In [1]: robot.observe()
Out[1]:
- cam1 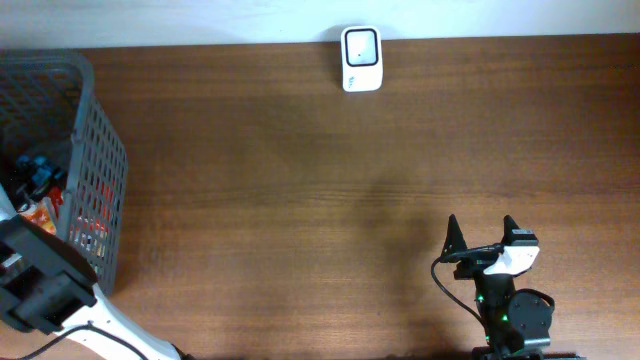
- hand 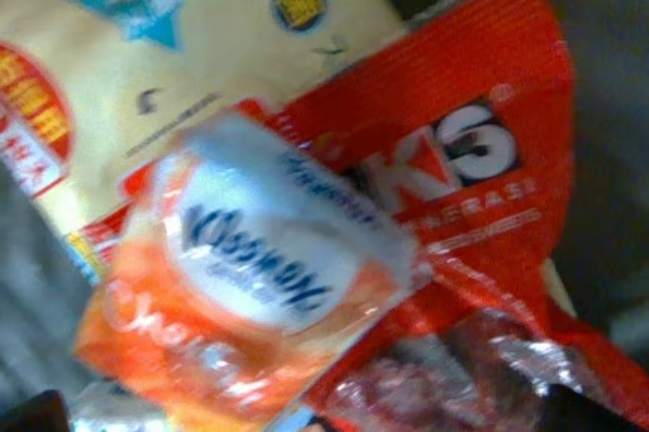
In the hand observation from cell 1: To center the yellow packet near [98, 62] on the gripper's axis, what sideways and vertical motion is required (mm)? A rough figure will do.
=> left: 49 mm, then up: 60 mm
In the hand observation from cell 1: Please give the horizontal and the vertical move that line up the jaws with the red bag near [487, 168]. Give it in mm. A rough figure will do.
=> right: 42 mm, then up: 38 mm
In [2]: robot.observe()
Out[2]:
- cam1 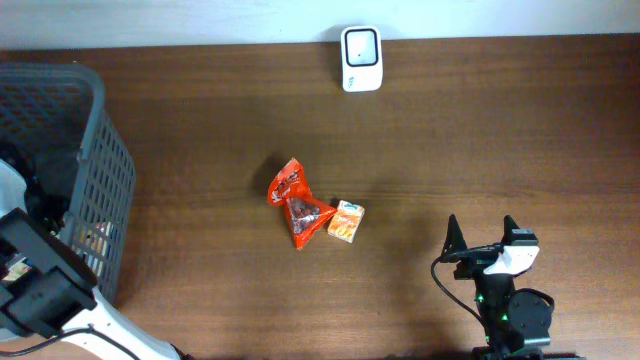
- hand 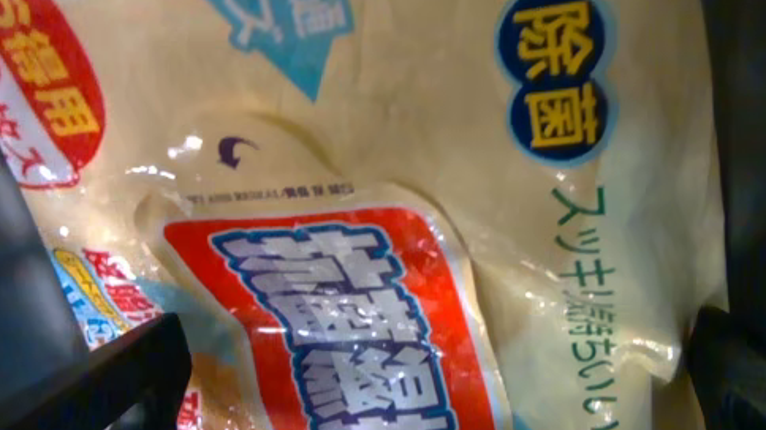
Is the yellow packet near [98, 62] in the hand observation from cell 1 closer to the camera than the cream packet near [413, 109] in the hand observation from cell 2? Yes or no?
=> no
